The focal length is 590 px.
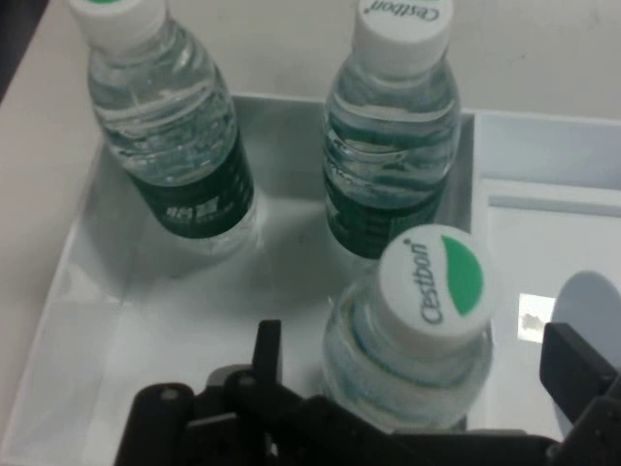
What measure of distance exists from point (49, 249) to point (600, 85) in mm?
383

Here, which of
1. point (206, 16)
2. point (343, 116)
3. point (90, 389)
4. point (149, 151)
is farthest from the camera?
point (206, 16)

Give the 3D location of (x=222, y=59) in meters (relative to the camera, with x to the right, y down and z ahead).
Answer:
(-0.065, -0.127, 0.433)

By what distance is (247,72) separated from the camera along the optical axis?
16.83 inches

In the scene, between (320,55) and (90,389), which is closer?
(90,389)

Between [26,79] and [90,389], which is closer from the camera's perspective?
[90,389]

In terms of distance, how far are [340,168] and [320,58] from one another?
0.660 feet

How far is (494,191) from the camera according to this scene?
0.284 m

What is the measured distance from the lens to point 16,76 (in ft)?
1.432

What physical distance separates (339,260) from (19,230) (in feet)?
0.681

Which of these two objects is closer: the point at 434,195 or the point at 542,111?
the point at 434,195

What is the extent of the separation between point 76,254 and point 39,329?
4.1cm

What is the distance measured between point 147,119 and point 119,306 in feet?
0.472

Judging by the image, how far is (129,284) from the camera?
357mm

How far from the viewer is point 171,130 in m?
0.248

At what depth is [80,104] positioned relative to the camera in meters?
0.422

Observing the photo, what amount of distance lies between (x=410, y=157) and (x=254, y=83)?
21.7 cm

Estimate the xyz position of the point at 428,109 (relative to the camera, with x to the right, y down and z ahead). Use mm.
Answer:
(44, -46, 221)

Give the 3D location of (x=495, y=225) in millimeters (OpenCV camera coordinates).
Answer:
(90, -3, 288)

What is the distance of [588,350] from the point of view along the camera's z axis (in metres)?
0.151

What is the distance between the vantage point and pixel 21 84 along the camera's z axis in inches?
17.02

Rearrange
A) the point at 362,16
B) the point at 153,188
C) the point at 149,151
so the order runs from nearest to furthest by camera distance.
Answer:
the point at 362,16 → the point at 149,151 → the point at 153,188

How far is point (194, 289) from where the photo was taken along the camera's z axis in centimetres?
35.7
